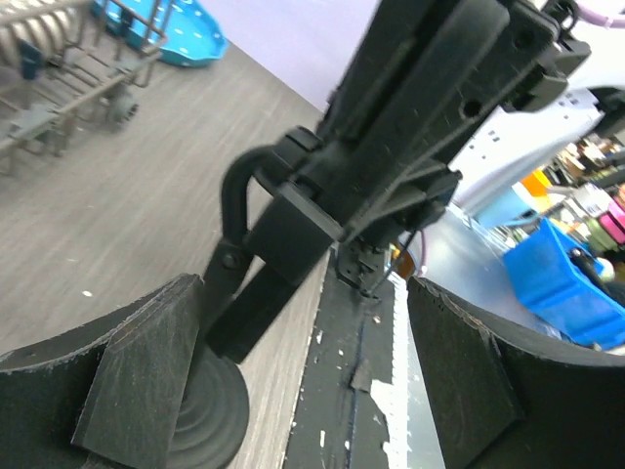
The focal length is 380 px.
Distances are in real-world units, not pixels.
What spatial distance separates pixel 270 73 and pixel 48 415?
68.3 cm

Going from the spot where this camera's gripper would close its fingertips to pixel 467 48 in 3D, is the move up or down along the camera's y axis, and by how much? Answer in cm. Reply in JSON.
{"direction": "up", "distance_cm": 6.5}

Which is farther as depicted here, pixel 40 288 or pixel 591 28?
pixel 591 28

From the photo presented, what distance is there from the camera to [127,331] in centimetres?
8.8

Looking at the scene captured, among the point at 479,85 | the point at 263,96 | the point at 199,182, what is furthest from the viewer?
the point at 263,96

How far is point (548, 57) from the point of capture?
25.8 cm

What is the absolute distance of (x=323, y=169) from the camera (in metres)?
0.12

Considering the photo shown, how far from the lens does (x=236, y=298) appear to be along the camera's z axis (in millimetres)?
133

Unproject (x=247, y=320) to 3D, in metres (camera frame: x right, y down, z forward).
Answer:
(-0.023, 0.030, 0.135)

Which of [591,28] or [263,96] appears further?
[263,96]

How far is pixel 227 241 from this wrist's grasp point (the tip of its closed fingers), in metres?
0.05

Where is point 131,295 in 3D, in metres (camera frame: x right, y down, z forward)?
(-0.143, 0.046, 0.300)

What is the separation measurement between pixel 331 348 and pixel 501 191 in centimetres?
57.1

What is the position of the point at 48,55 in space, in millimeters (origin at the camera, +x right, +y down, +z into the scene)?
(-203, -139, 290)

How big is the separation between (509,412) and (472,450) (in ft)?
0.08

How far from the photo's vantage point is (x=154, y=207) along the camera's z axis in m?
0.36

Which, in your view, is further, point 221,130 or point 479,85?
point 221,130

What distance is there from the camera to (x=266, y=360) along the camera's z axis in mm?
338

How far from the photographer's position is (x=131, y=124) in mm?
403

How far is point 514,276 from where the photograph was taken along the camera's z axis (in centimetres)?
75.4

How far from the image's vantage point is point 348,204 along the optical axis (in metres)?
0.11

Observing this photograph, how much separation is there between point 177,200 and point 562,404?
14.63 inches

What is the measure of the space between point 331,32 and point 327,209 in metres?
0.62

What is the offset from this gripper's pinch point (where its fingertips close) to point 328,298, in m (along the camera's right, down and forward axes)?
(0.020, 0.051, 0.279)

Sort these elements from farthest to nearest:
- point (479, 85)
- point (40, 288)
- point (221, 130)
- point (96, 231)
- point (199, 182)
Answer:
point (221, 130) → point (199, 182) → point (96, 231) → point (40, 288) → point (479, 85)

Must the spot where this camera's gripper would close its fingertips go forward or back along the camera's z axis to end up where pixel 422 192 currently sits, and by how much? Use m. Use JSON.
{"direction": "forward", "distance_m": 0.074}

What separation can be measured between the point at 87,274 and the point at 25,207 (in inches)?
2.74
